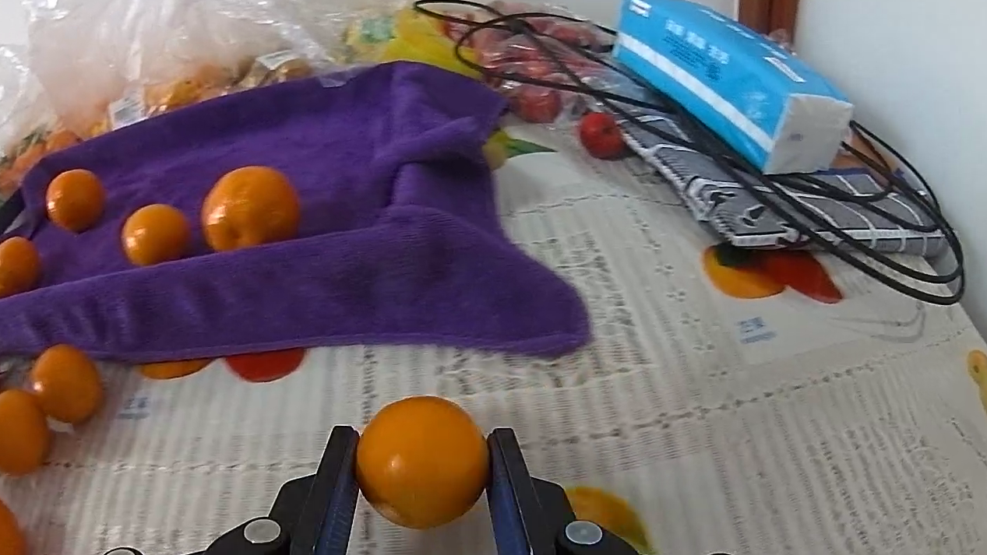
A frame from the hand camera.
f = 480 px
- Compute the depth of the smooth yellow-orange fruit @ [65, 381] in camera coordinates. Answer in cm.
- 14.9 cm
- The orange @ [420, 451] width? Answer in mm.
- 29 mm
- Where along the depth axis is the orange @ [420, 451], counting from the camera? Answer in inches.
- 3.9 in
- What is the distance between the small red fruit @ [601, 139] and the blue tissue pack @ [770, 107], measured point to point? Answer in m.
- 0.102 m
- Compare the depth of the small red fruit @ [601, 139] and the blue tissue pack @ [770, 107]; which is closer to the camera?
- the blue tissue pack
